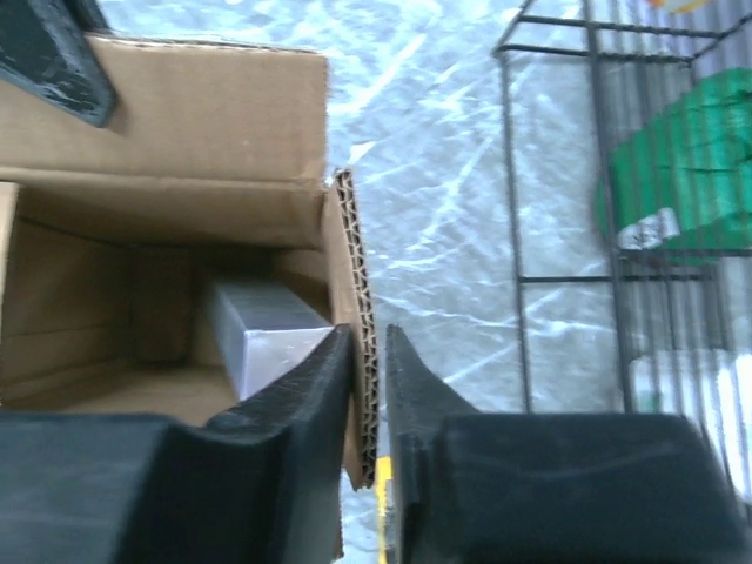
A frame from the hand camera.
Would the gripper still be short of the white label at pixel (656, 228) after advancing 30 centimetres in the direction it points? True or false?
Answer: False.
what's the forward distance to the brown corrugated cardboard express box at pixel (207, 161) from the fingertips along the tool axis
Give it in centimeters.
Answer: About 5.4 centimetres.
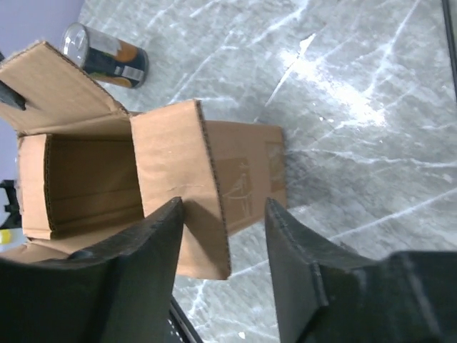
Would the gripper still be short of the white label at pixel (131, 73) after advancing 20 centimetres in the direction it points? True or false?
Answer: True.
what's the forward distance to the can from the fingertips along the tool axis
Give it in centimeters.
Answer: About 31.8 centimetres.
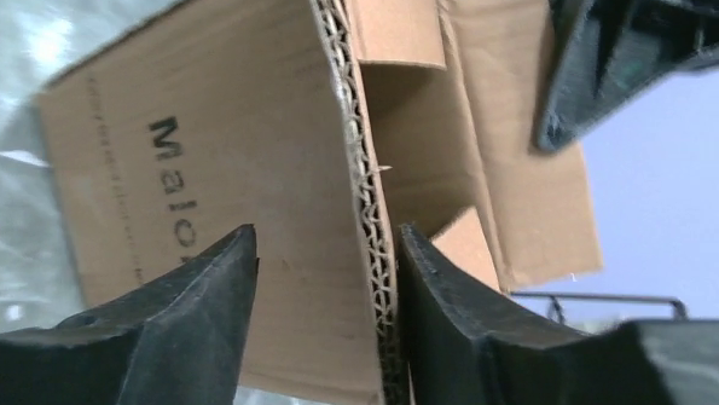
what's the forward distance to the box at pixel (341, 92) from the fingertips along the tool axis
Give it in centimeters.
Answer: About 0.9 centimetres.
